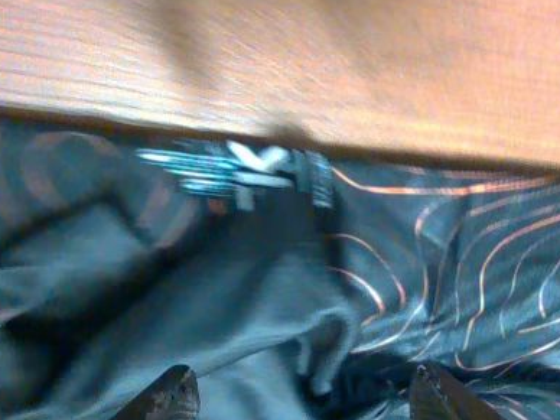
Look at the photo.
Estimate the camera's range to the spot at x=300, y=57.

6 inches

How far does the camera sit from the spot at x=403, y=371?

8 inches

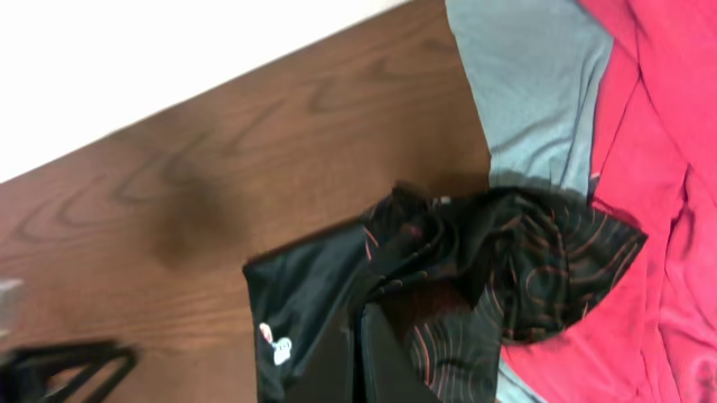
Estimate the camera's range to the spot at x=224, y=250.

19 inches

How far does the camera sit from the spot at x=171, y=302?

19 inches

